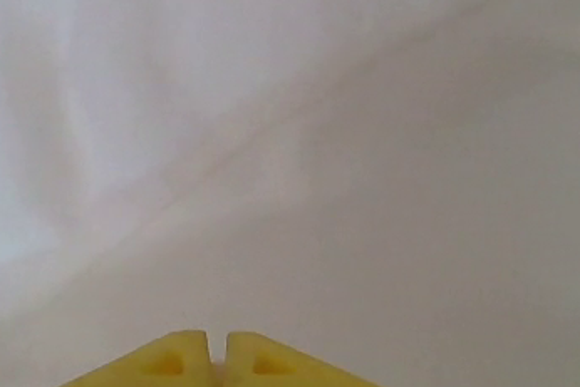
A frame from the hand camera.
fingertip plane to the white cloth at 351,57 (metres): 0.069
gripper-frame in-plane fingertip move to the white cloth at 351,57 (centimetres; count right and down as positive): [+2.8, -2.1]
